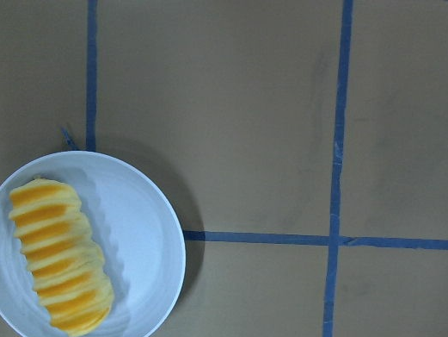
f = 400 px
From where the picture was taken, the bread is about 0.365 meters away.
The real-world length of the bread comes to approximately 0.151 meters.
